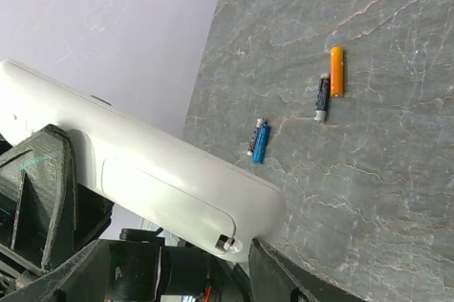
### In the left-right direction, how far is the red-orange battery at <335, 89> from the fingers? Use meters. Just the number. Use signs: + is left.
-0.134

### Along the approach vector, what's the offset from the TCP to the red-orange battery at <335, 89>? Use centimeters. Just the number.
19.1

